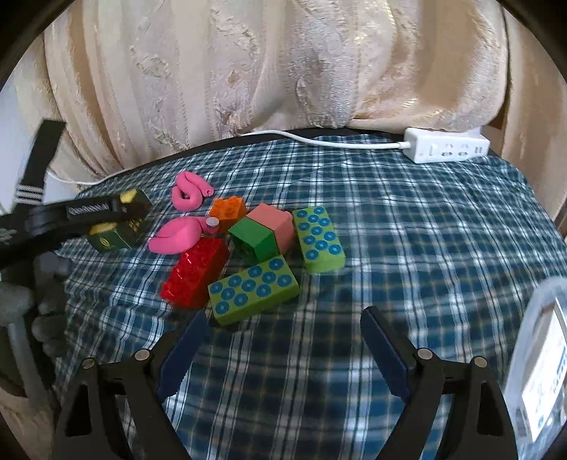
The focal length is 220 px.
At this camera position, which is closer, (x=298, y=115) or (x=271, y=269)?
(x=271, y=269)

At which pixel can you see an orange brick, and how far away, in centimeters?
[229, 209], 19.6 centimeters

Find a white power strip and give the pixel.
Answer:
[447, 145]

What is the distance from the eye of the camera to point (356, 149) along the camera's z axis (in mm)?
278

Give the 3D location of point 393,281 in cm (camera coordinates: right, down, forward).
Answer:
(7.8, 2.4, 14.3)

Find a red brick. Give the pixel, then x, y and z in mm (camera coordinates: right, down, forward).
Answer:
[195, 272], at (-66, 18, 152)

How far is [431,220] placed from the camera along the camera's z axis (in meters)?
0.174

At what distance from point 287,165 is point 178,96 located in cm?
27.3

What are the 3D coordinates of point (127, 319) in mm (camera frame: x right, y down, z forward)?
(-143, 64, 153)

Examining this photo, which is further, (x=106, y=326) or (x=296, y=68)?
(x=296, y=68)

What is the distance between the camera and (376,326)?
8.8 cm

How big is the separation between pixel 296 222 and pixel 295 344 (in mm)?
96

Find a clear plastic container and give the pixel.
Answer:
(539, 372)

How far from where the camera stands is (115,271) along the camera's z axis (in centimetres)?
19.5

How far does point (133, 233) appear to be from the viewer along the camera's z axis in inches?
7.25

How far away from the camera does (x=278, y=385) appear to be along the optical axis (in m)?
0.111

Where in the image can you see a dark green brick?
(253, 242)

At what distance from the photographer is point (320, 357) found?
118 mm

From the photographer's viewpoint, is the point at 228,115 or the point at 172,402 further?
the point at 228,115

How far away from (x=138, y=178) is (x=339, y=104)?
1.343 feet

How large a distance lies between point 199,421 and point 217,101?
42.7 cm

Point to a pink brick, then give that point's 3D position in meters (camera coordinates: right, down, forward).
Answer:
(275,221), at (-0.007, -0.020, 0.158)

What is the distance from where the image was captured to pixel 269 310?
0.476ft
